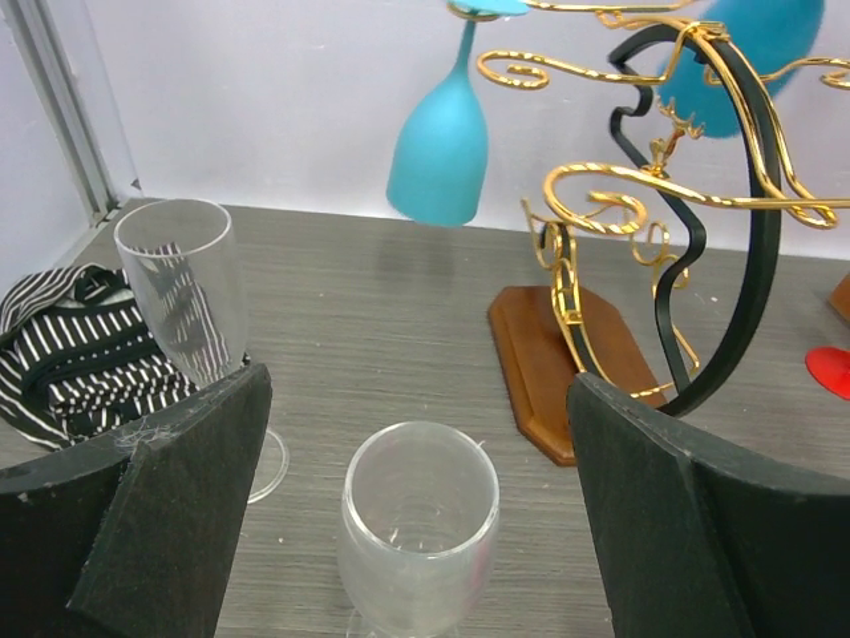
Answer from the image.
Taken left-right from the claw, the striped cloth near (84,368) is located 11.0 in to the left.
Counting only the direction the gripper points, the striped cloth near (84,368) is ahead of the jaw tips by 6.2 in.
